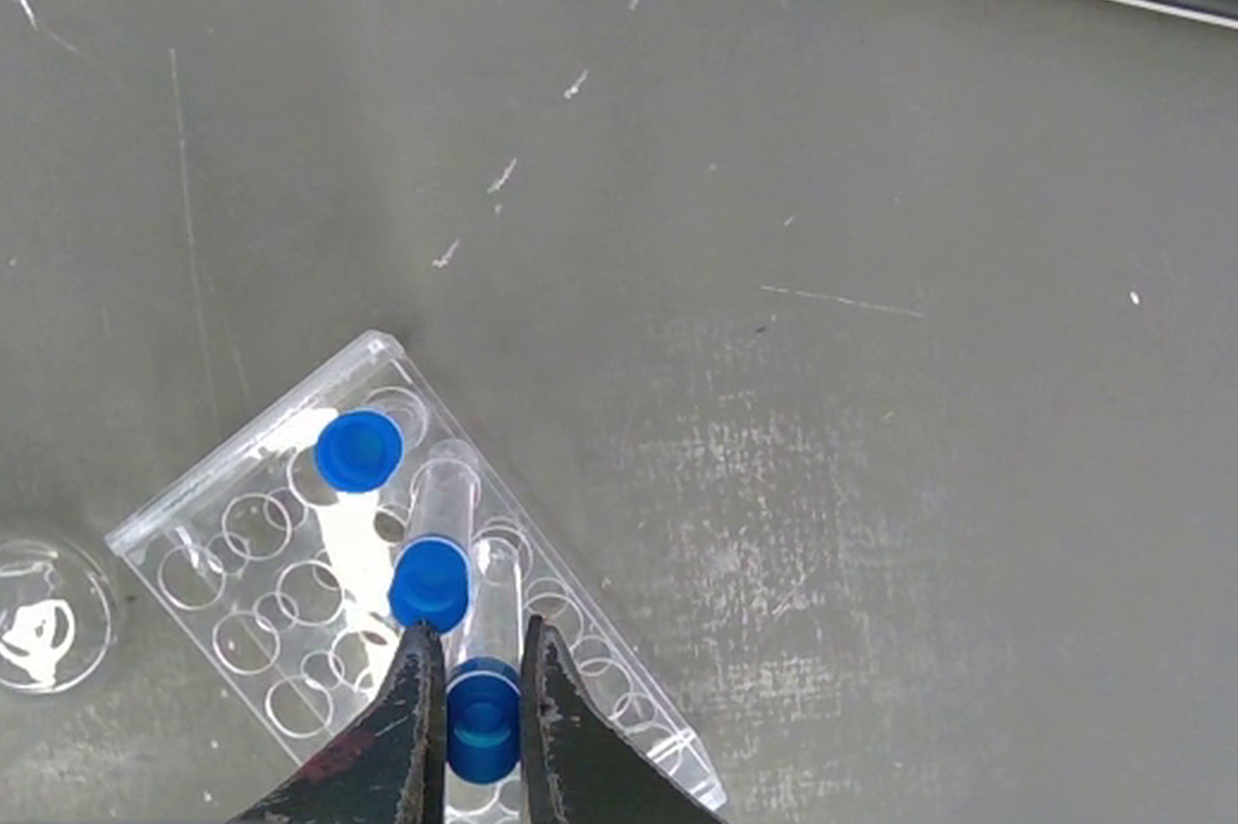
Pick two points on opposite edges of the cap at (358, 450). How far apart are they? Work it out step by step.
Actual span ≈ 1.3 cm
Endpoints: (331, 423), (387, 479)
Apparent span = √((387 - 331)² + (479 - 423)²) = 79 px
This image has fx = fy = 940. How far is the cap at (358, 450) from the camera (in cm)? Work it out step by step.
Depth = focal length · actual span / apparent span = 940 · 1.3 / 79 = 15.5 cm
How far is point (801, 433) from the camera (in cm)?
23.5
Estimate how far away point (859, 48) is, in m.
0.22
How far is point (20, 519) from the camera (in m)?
0.24
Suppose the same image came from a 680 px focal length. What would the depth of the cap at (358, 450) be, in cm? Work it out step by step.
Depth = focal length · actual span / apparent span = 680 · 1.3 / 79 = 11.2 cm
